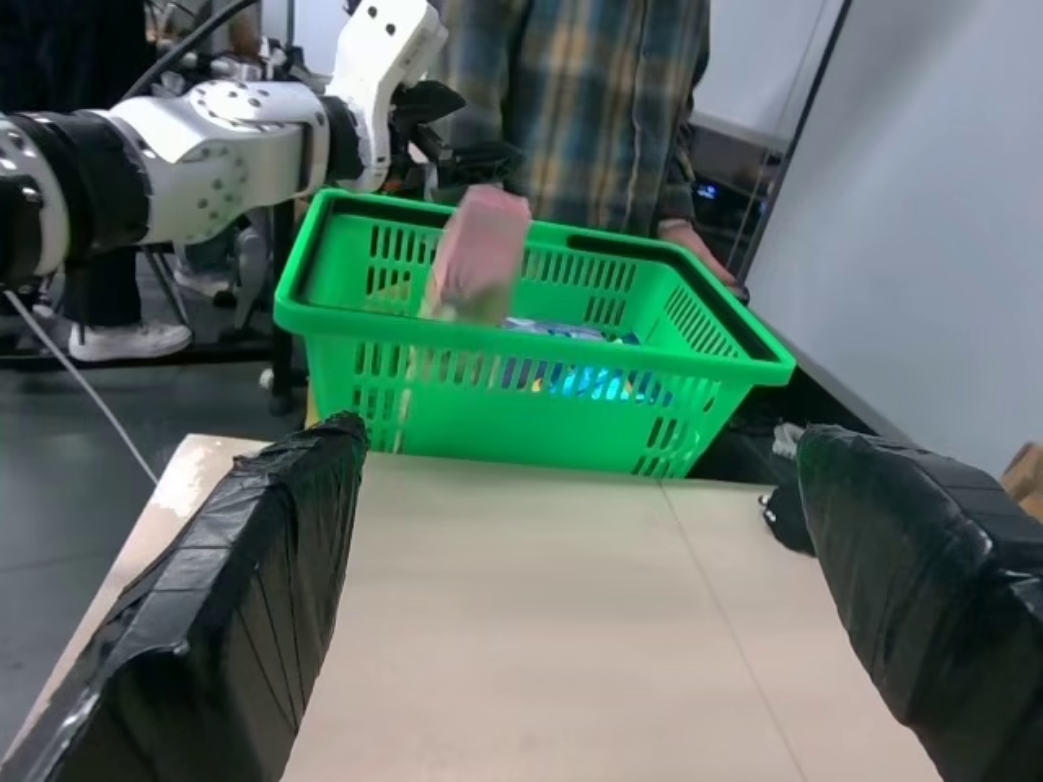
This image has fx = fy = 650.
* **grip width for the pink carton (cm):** 6.4
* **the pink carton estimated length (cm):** 10.4
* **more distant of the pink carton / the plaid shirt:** plaid shirt
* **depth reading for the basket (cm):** 50.7
